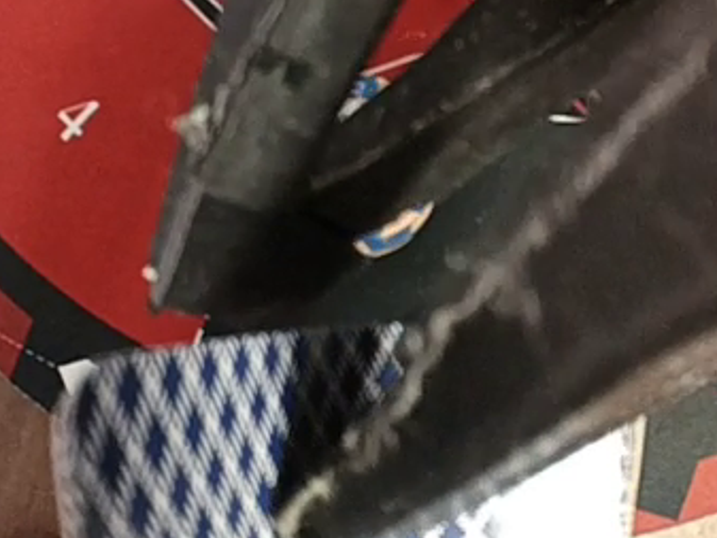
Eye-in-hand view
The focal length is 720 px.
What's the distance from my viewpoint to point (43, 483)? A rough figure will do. 165mm
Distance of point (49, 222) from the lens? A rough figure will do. 174mm
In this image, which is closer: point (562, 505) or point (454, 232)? point (562, 505)
